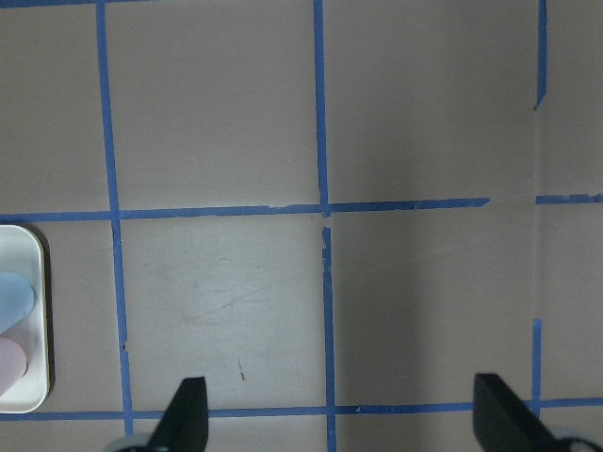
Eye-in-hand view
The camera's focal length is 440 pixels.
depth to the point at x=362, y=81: 0.48 m.
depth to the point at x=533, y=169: 0.49 m.
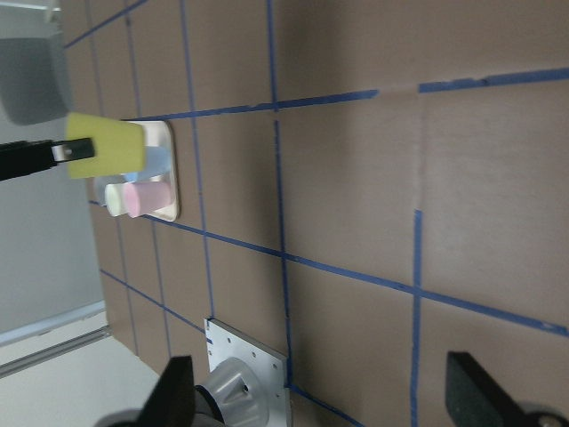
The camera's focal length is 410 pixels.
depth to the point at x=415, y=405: 0.54 m.
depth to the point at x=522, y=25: 0.37 m.
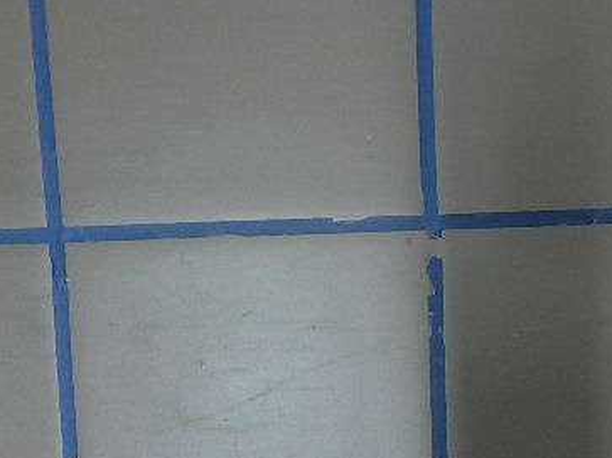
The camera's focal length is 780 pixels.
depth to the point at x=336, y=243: 0.50 m.
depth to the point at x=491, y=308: 0.49 m.
